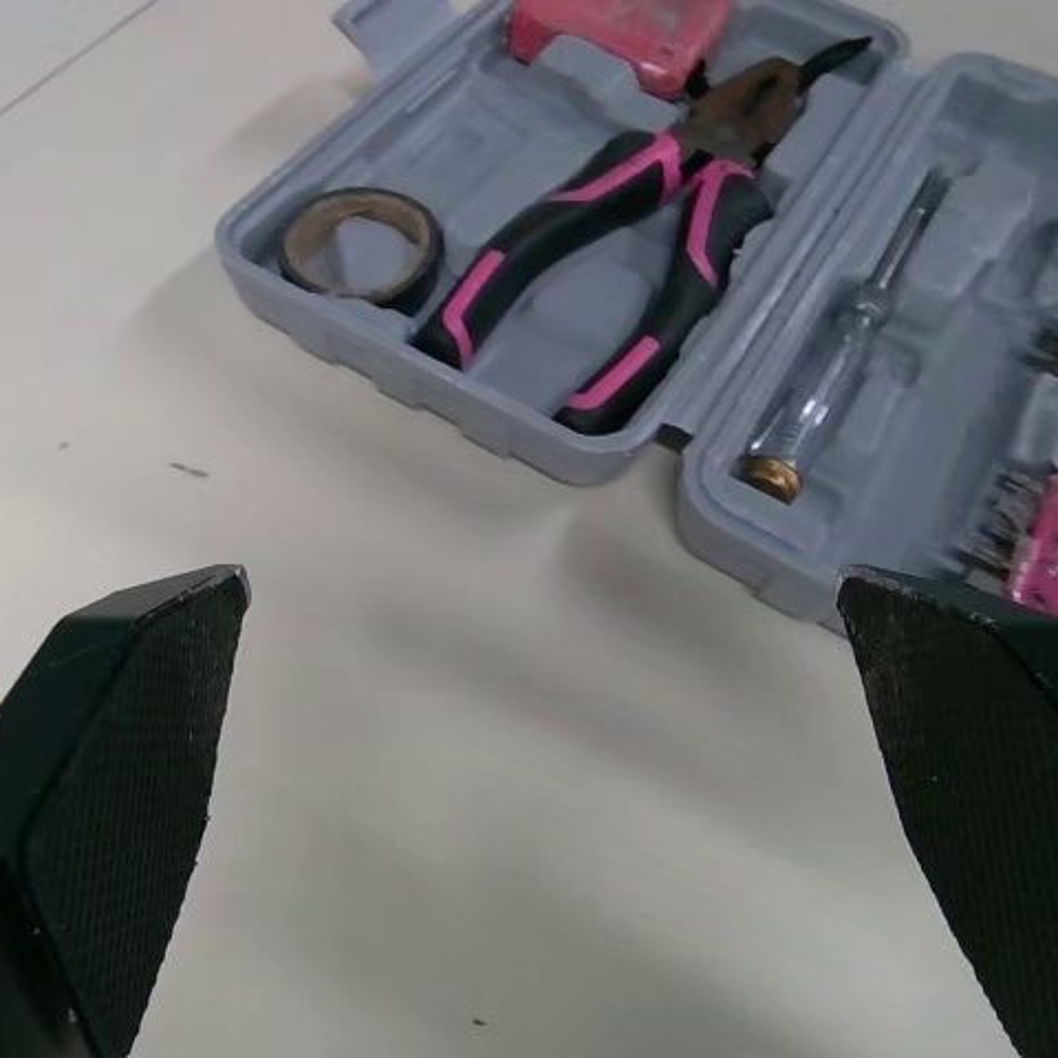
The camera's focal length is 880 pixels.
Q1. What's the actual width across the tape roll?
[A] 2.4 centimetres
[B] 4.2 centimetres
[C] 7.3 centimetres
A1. B

